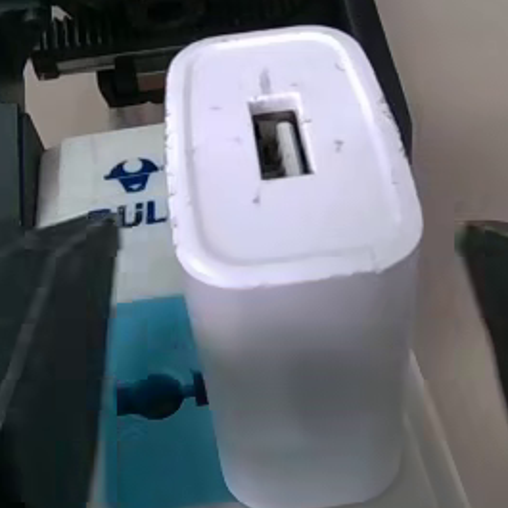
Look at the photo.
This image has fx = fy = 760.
To pick up the charger, how wide is it across? Use cm. Leave out the unit.
2.5
If you measured the charger with a tape, what would you get along its longest side? Use cm. Leave out the unit.
6.4
Could you estimate how far the charger is from the camera? Use cm. Leave out the unit.
7.8
